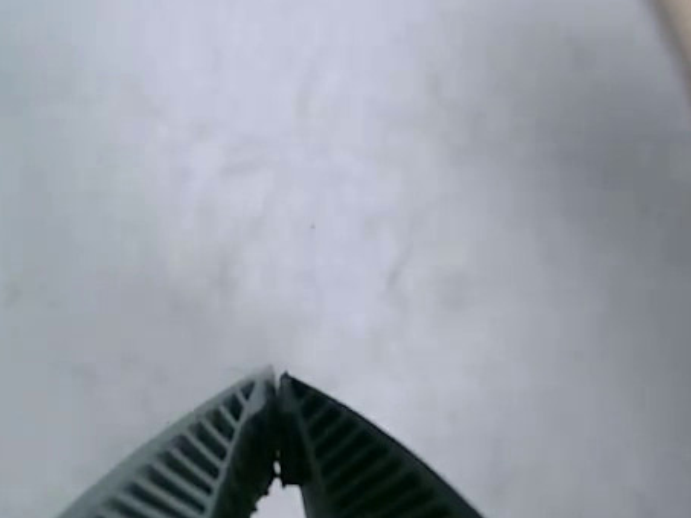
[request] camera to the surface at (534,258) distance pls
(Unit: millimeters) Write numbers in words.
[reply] one hundred sixty-three millimetres
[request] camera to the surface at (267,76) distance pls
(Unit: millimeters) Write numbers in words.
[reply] one hundred seventy-six millimetres
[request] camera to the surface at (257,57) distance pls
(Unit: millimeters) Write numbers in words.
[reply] one hundred seventy-seven millimetres
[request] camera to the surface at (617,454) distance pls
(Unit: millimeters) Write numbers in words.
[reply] one hundred fifty-five millimetres
